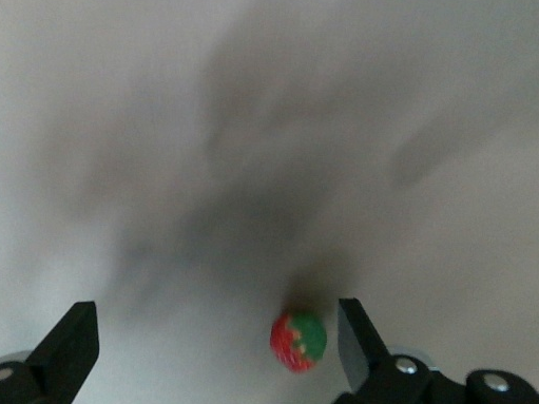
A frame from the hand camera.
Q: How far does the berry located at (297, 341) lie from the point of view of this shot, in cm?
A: approximately 21 centimetres
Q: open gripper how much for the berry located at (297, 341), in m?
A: approximately 0.03 metres
